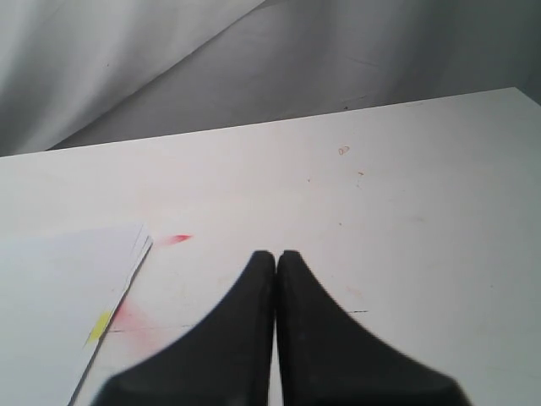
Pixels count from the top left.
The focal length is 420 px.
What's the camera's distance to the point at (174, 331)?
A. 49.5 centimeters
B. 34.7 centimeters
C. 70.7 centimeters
B. 34.7 centimeters

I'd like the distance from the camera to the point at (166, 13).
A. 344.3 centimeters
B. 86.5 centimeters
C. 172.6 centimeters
B. 86.5 centimeters

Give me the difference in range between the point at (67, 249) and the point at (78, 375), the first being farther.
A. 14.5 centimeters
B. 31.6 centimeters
A. 14.5 centimeters

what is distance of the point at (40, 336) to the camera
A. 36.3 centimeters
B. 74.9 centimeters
A. 36.3 centimeters

